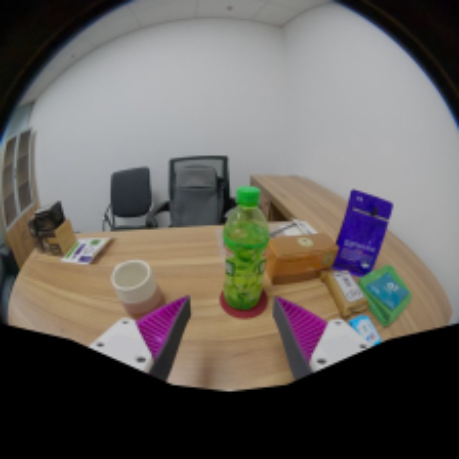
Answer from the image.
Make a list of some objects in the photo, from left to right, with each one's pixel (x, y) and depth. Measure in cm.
1. white booklet: [87, 248]; 42.4 cm
2. black chair: [130, 189]; 122.0 cm
3. white ceramic cup: [134, 283]; 28.9 cm
4. black mesh office chair: [185, 175]; 104.3 cm
5. black chair: [220, 167]; 118.5 cm
6. green plastic bottle: [244, 228]; 21.8 cm
7. dark red coaster: [261, 306]; 29.3 cm
8. brown cardboard box: [289, 259]; 31.1 cm
9. brown snack package: [349, 300]; 24.8 cm
10. purple pouch: [365, 220]; 30.9 cm

